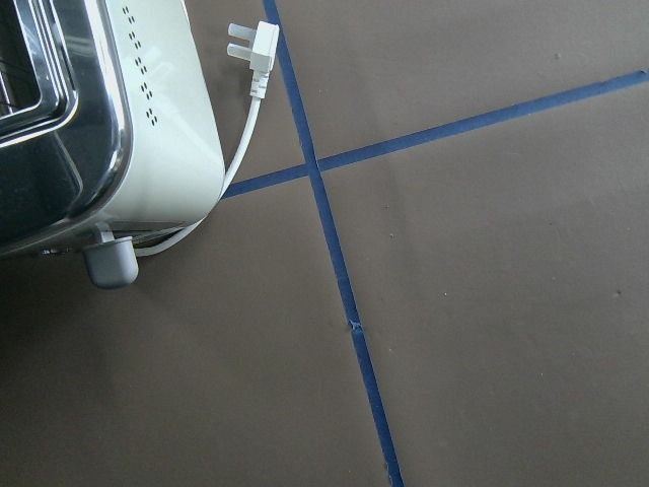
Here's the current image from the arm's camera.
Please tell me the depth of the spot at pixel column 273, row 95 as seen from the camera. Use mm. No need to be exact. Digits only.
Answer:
379
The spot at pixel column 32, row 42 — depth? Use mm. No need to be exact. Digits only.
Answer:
199
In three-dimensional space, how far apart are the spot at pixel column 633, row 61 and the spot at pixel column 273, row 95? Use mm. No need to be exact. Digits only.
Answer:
279
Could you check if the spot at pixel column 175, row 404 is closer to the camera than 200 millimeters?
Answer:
no
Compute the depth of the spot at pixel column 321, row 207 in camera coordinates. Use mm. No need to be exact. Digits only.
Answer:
379
